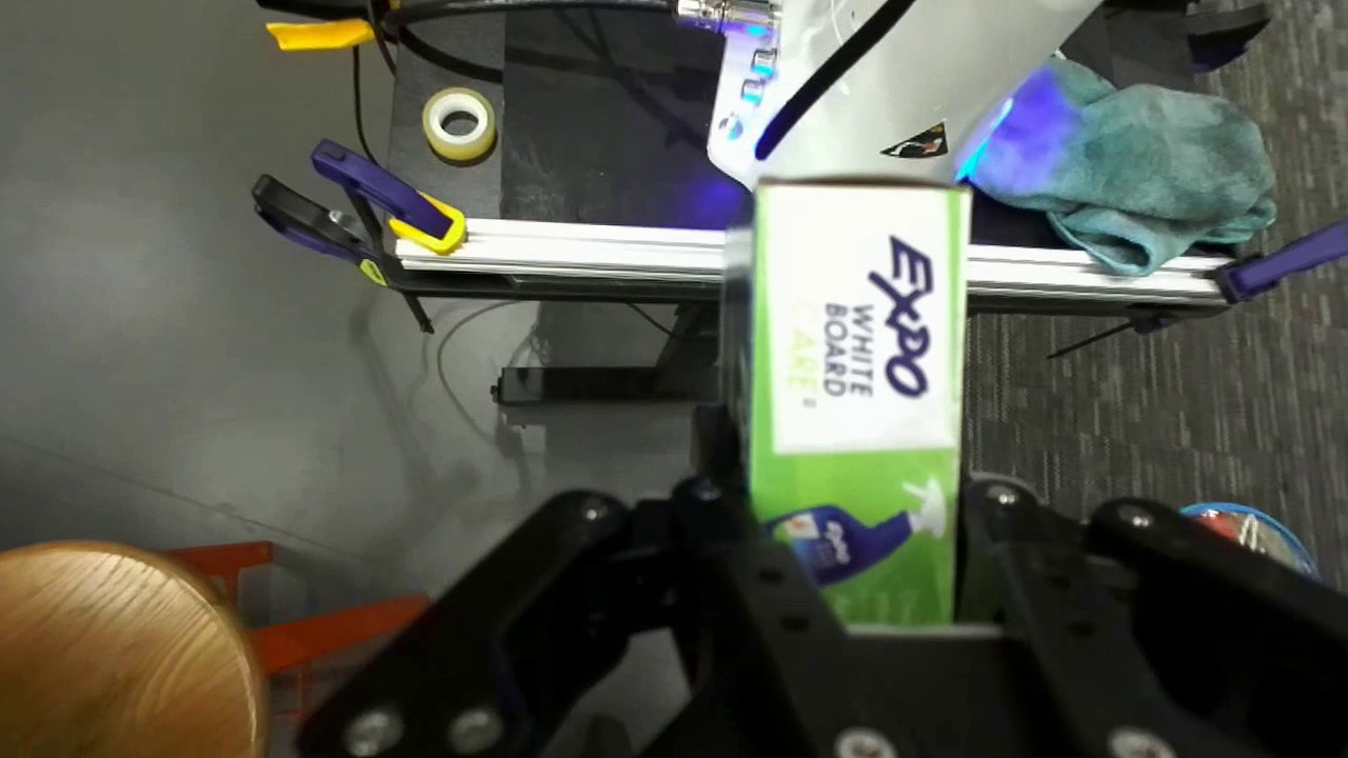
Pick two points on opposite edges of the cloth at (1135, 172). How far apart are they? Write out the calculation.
Actual span ≈ 12.0 cm
Opposite edges: (1087, 251), (1184, 93)
Span in pixels = √((1184 - 1087)² + (251 - 93)²) = 185 px
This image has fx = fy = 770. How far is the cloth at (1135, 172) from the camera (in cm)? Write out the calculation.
Distance = focal length × actual span / span in pixels = 770 × 12.0 / 185 = 49.9 cm
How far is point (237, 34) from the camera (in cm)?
155.4
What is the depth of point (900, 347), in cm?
13.0
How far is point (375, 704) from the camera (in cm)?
8.1
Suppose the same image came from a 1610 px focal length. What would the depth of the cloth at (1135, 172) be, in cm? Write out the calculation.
Distance = focal length × actual span / span in pixels = 1610 × 12.0 / 185 = 104.4 cm
